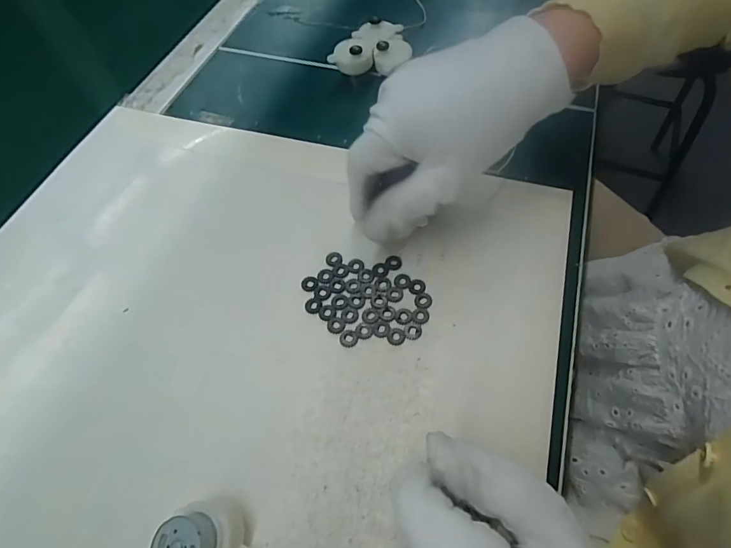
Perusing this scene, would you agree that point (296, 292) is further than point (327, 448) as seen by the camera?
Yes

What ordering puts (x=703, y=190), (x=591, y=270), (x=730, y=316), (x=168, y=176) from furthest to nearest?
(x=703, y=190) → (x=591, y=270) → (x=168, y=176) → (x=730, y=316)

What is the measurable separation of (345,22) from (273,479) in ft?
1.343

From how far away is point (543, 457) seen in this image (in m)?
0.213

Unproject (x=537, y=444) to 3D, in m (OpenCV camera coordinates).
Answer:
(0.091, 0.090, 0.217)

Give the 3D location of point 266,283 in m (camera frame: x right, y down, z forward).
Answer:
(-0.063, 0.006, 0.284)

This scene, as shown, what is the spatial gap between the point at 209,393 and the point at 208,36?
0.349 m

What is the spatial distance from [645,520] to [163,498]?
320 mm

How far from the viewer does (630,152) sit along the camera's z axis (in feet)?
4.211

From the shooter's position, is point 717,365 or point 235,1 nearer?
point 717,365

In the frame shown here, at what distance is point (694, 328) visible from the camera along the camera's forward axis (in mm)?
249

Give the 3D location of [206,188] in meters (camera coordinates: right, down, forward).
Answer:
(-0.119, -0.065, 0.334)

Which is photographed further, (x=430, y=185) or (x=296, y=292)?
(x=296, y=292)

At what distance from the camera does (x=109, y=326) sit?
0.282 metres

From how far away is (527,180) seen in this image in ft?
1.007

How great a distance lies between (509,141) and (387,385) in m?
0.153

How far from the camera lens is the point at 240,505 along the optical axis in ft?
0.702

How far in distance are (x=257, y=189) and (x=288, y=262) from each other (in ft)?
0.239

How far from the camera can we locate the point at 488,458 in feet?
0.553

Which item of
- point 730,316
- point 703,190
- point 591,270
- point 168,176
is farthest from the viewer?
point 703,190

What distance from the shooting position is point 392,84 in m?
0.233

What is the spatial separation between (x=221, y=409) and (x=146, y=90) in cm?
30.1

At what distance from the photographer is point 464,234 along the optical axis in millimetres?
285
